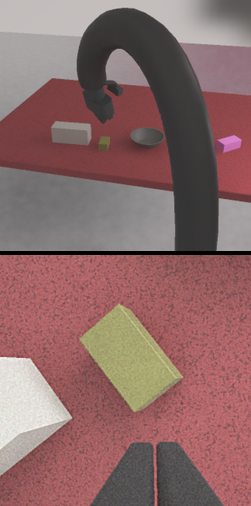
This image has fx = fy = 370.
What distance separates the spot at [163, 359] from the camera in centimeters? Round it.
21 cm
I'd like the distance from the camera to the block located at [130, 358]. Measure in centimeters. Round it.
21 cm
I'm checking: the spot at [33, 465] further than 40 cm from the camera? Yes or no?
no
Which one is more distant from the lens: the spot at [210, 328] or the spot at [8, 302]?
the spot at [8, 302]
